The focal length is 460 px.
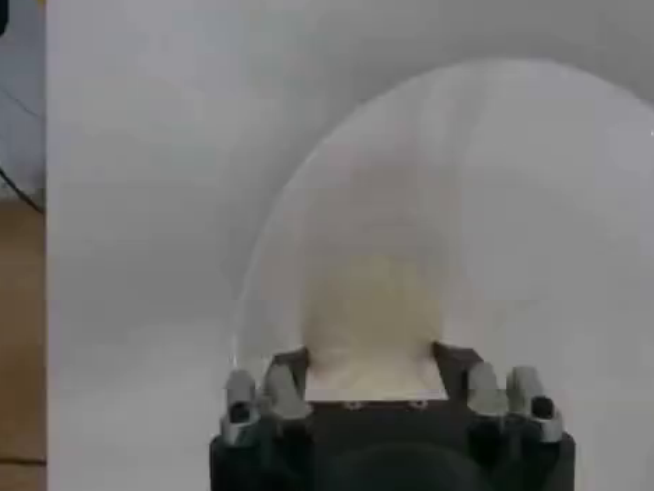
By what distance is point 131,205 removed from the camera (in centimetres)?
24.1

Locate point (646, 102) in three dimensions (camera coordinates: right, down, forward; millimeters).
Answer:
(205, -92, 283)

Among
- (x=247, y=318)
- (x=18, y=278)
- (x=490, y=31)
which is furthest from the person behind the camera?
(x=18, y=278)

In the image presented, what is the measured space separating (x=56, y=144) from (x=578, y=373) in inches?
12.60

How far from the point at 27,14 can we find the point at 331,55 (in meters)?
0.684

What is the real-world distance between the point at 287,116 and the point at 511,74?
0.122 meters

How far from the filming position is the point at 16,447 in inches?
36.40

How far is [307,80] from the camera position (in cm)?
25.3

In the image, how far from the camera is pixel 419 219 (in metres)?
0.255

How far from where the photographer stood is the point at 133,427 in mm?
243

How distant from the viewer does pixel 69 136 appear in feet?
0.777

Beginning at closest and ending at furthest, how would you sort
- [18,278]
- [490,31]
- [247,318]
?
[247,318] < [490,31] < [18,278]

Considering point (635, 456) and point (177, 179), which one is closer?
point (177, 179)

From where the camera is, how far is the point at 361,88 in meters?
0.258

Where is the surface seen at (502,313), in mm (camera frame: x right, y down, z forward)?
(105, 40, 268)

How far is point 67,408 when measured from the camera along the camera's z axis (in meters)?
0.240

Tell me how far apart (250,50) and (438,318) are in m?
0.178

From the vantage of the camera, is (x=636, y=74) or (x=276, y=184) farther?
(x=636, y=74)

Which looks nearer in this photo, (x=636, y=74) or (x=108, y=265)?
(x=108, y=265)

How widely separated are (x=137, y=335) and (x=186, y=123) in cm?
11.2

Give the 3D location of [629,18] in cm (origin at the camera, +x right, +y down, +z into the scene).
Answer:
(19.2, -14.4, 28.1)

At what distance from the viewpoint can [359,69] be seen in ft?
0.845

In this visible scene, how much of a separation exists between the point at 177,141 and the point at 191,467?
172 millimetres
